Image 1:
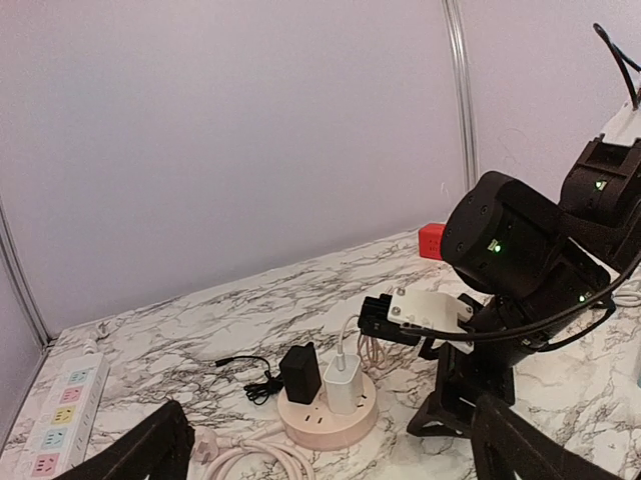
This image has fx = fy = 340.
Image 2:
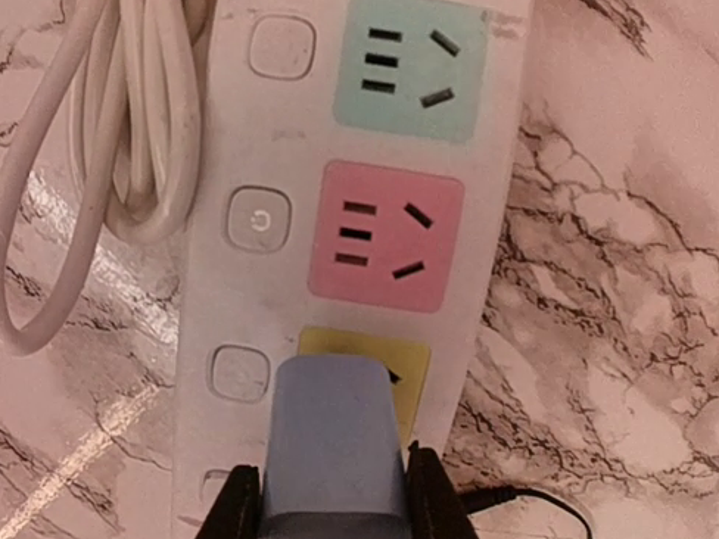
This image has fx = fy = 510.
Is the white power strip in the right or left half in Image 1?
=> left
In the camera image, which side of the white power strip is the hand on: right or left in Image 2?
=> right
